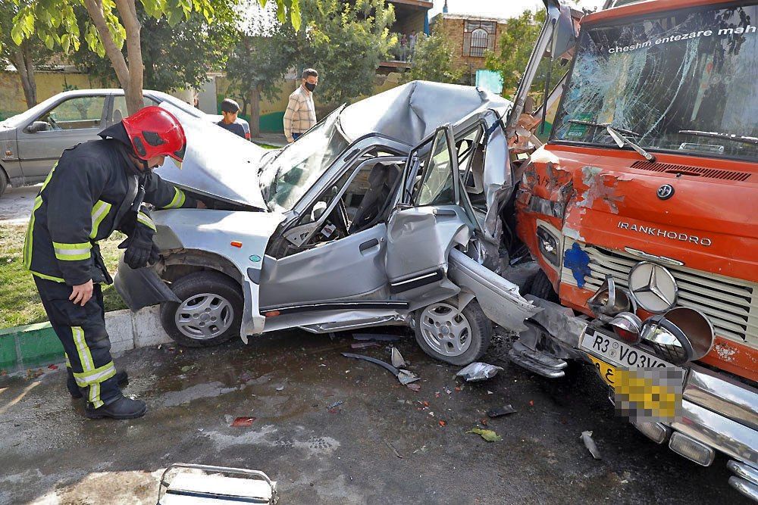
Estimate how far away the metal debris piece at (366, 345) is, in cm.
431.2
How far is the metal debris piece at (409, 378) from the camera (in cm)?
381.2
